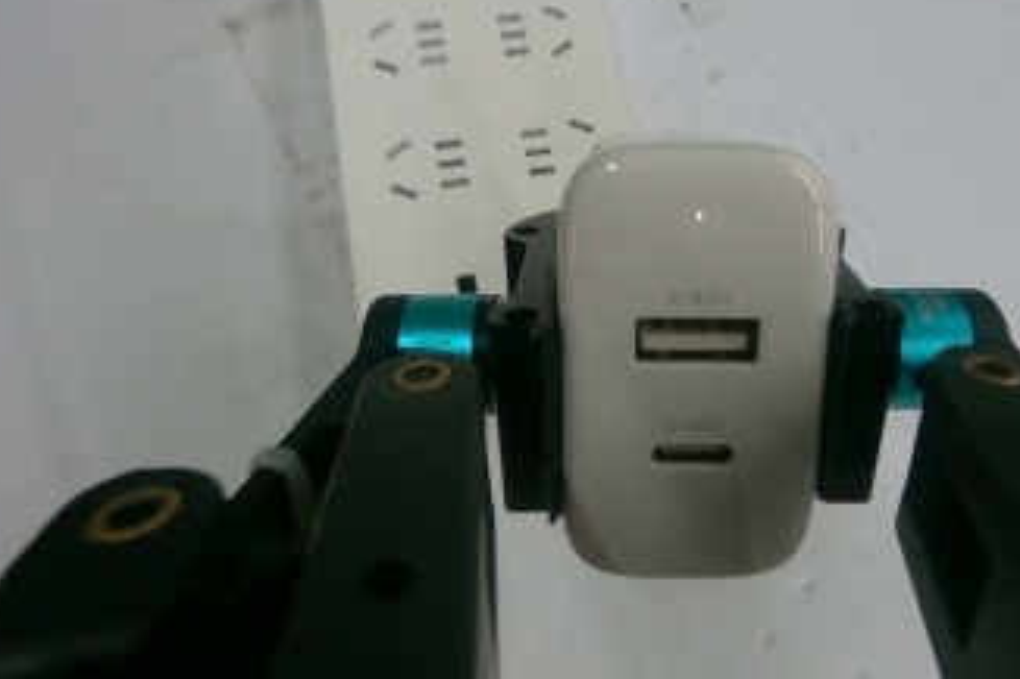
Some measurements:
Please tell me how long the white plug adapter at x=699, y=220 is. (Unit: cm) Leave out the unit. 6.0
